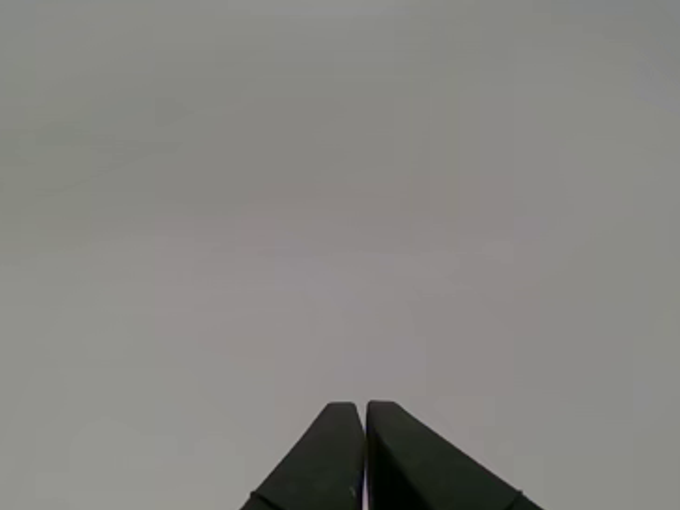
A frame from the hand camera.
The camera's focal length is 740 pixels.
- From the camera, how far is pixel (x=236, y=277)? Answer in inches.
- 10.4 in
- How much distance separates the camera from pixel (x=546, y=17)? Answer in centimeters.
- 24.4 cm
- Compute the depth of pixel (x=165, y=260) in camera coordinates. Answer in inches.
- 10.7 in
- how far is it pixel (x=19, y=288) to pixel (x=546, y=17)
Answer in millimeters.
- 217 mm
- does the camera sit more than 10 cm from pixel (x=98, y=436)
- yes
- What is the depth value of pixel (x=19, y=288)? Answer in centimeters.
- 28.6 cm
